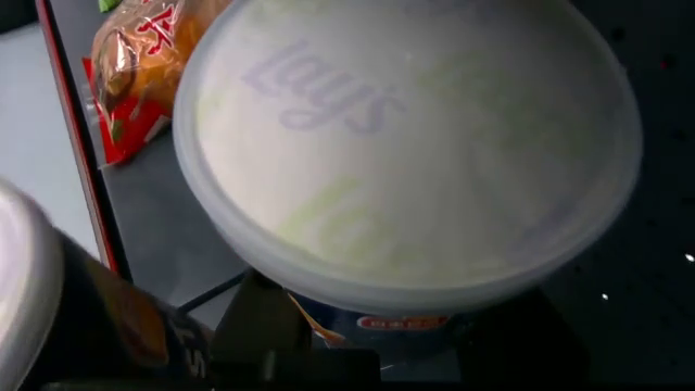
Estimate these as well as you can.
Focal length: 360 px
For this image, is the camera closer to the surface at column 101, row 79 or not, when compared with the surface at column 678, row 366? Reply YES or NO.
NO
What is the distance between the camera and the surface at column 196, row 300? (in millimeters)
263mm
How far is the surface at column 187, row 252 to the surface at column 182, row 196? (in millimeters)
56mm
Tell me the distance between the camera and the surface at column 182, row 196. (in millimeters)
313mm
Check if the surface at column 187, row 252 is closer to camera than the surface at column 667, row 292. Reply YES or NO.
NO
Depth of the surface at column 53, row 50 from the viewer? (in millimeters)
433mm
